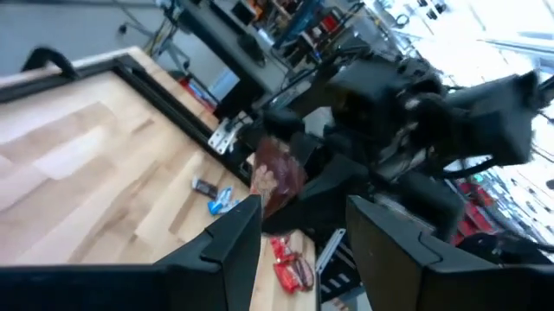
<question>Guess how far pixel x=218, y=187 is from the lens. Reply in plain English.</question>
<answer>Estimated at 68.5 centimeters.</answer>
<question>Compare the depth of pixel x=209, y=22 and pixel x=95, y=69. Which is farther? Reply in plain English.</question>
<answer>Pixel x=209, y=22 is farther.</answer>
<question>Could you estimate how far pixel x=273, y=212 is from the camera? Reply in plain English.</question>
<answer>Estimated at 18.9 centimeters.</answer>
<question>Pixel x=83, y=148 is how far from the camera? Reply in plain English.</question>
<answer>The camera is 48.1 centimeters from pixel x=83, y=148.</answer>
<question>Depth to pixel x=492, y=23, please. Reply in plain English.</question>
<answer>About 397.5 centimeters from the camera.</answer>
<question>From the camera, how far is pixel x=126, y=250? Reply in plain English.</question>
<answer>Somewhere near 42.9 centimeters.</answer>
<question>dist pixel x=209, y=22 to pixel x=95, y=69? Reply in plain English.</question>
<answer>Straight line: 48.8 centimeters.</answer>
